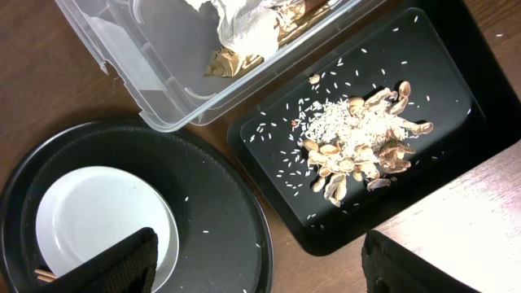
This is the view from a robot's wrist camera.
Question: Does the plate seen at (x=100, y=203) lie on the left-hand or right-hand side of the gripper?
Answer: Left, that's it.

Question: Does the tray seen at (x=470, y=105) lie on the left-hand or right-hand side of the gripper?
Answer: Right, that's it.

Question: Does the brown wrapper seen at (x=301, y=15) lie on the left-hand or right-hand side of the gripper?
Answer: Right, that's it.

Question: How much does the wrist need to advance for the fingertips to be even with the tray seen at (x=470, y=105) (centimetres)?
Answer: Something like 22.4 cm.

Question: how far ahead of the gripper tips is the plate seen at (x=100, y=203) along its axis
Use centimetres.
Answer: Roughly 20.7 cm.

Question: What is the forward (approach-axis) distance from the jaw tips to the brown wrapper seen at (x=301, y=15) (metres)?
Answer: 0.233 m or so.

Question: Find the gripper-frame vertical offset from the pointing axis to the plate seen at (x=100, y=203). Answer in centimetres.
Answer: Shift 14.0 cm down.

